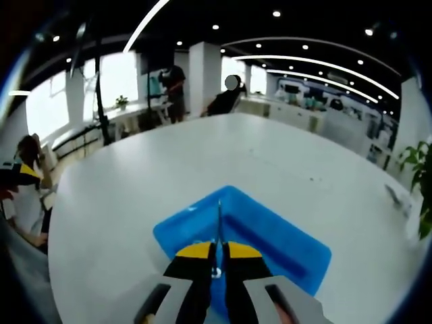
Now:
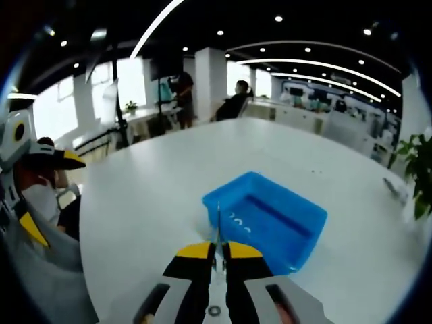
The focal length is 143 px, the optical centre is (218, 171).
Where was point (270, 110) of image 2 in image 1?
[264, 106]
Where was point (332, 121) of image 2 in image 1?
[328, 120]
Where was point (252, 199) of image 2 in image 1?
[231, 221]
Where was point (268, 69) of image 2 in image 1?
[263, 66]
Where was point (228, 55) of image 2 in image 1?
[223, 50]
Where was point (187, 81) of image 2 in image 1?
[178, 75]
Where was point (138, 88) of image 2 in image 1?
[129, 82]
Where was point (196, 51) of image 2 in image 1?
[190, 46]
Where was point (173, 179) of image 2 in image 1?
[140, 187]
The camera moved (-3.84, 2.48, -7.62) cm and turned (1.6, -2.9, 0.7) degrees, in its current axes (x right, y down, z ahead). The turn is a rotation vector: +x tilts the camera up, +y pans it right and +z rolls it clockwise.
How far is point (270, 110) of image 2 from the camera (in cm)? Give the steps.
Same point in image 1: (264, 106)
Lens distortion: too large to triangulate
Depth ~ 338.3 cm
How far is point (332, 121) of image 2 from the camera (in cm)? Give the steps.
Same point in image 1: (328, 120)
Lens distortion: too large to triangulate
Depth ~ 101.2 cm
